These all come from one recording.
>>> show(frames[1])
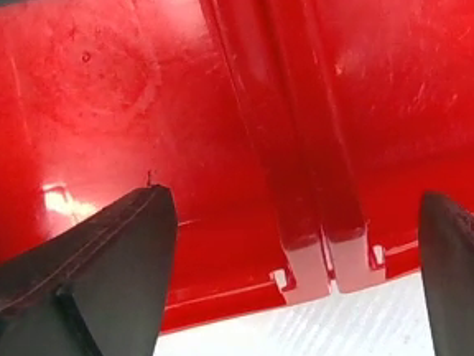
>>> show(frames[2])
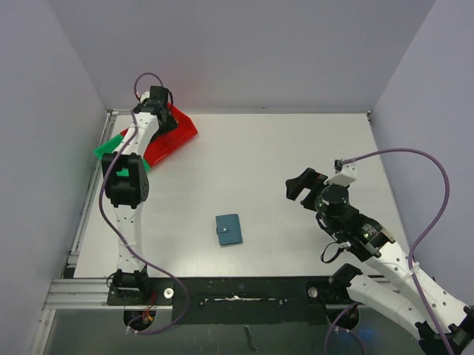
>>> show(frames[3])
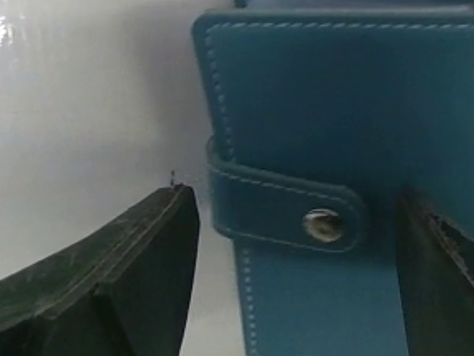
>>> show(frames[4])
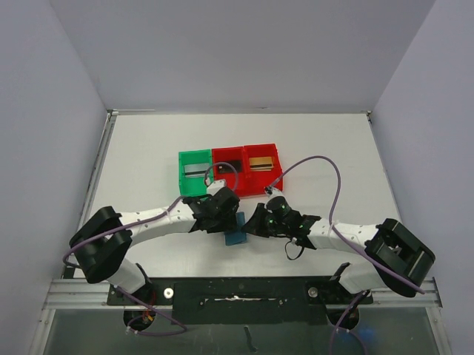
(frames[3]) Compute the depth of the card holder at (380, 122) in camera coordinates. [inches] 5.4
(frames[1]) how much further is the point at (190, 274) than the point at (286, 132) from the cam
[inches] 2.3
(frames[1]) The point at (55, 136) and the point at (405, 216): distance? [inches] 4.8
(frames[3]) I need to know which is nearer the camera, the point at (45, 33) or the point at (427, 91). point at (427, 91)
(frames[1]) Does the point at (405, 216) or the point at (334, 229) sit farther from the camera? point at (405, 216)
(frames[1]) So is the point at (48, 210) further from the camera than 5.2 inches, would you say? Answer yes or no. Yes
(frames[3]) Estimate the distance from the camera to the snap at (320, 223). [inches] 5.9
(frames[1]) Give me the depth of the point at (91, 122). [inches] 8.9
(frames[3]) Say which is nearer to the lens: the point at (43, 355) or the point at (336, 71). point at (43, 355)
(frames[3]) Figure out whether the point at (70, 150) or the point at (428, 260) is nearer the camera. point at (428, 260)
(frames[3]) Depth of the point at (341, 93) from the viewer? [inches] 5.4
